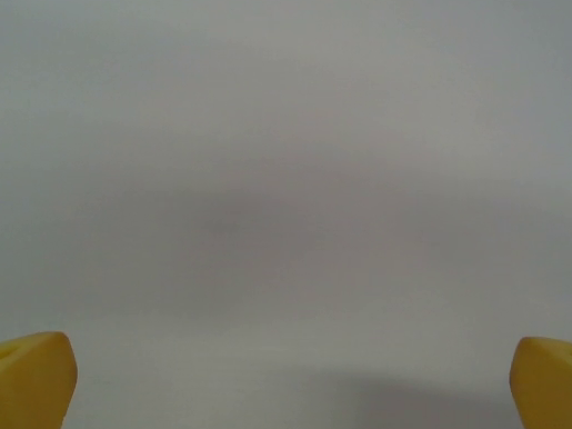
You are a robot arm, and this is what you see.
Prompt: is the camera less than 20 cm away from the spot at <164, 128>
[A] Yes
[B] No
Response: B

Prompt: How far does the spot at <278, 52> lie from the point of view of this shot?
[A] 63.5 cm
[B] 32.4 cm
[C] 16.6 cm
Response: B

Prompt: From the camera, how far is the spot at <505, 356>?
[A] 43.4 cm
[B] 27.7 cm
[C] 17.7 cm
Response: B

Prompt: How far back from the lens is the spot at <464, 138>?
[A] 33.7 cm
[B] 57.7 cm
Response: A

